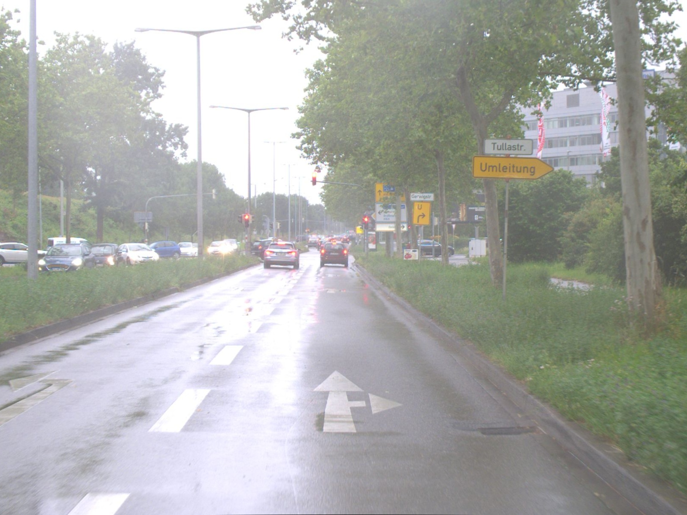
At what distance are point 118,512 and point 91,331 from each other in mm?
15508

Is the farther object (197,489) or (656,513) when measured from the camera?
(197,489)

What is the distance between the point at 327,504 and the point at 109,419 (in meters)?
4.17

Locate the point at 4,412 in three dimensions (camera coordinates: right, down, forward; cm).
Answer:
(-294, 134, 1275)

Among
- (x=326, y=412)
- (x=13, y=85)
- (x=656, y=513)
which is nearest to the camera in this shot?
(x=656, y=513)

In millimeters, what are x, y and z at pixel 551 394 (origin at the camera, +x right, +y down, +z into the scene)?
(1776, 1160, 12565)

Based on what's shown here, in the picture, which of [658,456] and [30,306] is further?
[30,306]

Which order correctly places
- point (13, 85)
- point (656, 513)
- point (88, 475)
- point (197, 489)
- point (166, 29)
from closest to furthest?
point (656, 513) → point (197, 489) → point (88, 475) → point (13, 85) → point (166, 29)

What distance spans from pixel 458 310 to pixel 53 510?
15.5 m

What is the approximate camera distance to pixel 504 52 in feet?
93.4

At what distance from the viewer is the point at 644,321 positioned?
18.1m

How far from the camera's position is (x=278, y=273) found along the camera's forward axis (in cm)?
7835

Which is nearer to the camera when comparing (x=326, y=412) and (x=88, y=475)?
(x=88, y=475)

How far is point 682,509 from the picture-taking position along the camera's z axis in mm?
7798

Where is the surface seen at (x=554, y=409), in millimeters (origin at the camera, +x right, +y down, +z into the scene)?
(1745, 1251, 12204)

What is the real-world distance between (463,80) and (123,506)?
25.8 meters

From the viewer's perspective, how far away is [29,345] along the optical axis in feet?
66.3

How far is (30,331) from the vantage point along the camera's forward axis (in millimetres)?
20493

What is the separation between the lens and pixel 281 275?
7862 cm

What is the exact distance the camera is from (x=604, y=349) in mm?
15332

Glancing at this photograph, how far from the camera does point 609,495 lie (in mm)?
9741

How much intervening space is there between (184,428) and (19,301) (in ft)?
37.3

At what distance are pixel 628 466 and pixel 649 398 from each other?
24.0 inches
